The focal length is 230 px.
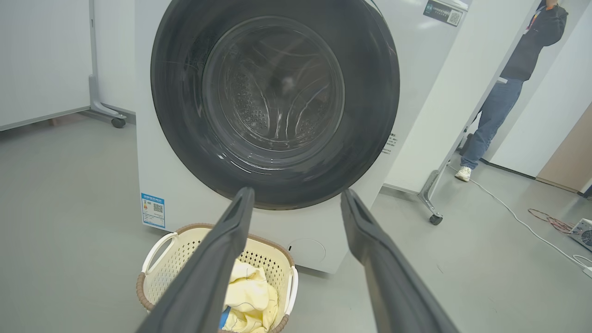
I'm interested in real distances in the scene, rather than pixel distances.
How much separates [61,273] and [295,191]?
0.60 metres

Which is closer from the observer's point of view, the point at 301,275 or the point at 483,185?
the point at 301,275

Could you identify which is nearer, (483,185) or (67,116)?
(67,116)

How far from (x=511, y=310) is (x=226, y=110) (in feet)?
4.02

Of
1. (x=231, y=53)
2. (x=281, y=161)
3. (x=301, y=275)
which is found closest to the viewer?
(x=231, y=53)

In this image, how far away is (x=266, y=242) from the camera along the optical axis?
1.904ft

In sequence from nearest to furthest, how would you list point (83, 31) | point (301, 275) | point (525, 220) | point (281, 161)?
point (281, 161) → point (301, 275) → point (83, 31) → point (525, 220)

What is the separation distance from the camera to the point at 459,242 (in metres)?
1.15

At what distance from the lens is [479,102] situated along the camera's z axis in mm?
1092

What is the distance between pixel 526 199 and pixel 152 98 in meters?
3.24

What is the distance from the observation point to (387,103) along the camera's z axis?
42.1cm

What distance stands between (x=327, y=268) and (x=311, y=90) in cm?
52.0

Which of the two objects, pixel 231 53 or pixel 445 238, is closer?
pixel 231 53

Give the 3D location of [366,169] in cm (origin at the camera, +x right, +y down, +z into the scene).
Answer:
(15.2, -1.6, 48.2)

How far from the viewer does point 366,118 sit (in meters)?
0.45

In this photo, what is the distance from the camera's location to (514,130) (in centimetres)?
302.2

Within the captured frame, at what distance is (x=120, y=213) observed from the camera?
718 mm

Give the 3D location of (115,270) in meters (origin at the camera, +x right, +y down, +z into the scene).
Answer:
(-0.461, 0.241, 0.559)

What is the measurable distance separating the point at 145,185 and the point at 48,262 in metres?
0.29

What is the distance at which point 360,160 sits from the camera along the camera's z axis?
1.562 feet

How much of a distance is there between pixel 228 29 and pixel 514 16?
4.111 ft

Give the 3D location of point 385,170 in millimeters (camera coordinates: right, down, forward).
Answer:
(212, -13, 530)

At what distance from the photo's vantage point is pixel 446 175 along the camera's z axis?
2190 millimetres
